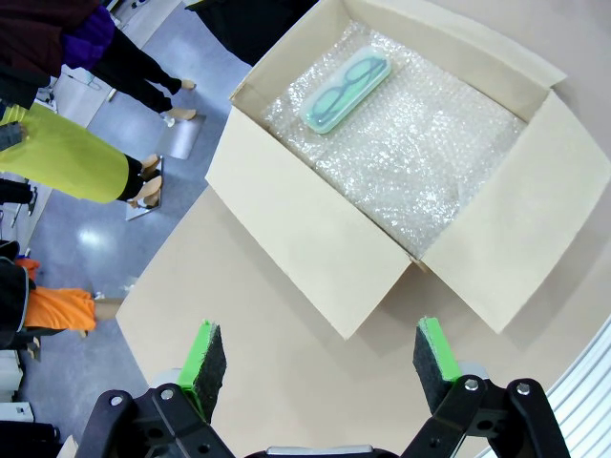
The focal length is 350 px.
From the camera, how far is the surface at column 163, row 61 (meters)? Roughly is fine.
Depth: 2.44 meters.
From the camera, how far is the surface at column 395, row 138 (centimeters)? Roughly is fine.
It's about 46 centimeters away.
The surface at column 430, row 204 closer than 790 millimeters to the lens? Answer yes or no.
Yes
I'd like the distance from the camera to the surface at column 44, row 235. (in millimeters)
It's roughly 2736 millimeters from the lens.
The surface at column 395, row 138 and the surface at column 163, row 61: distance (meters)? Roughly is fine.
They're about 2.69 meters apart.
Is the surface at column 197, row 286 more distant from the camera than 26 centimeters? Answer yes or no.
Yes
